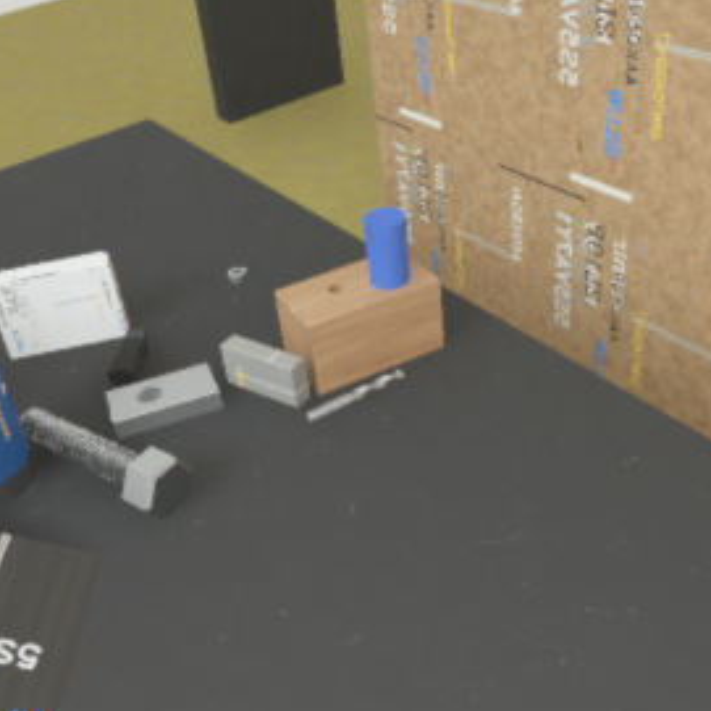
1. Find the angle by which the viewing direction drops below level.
35 deg
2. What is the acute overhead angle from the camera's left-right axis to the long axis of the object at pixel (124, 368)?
87 deg
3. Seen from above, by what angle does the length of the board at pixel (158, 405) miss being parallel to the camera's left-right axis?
20 deg
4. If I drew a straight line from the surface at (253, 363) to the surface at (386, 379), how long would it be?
81 mm
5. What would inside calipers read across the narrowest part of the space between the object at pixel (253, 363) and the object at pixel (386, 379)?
12 mm
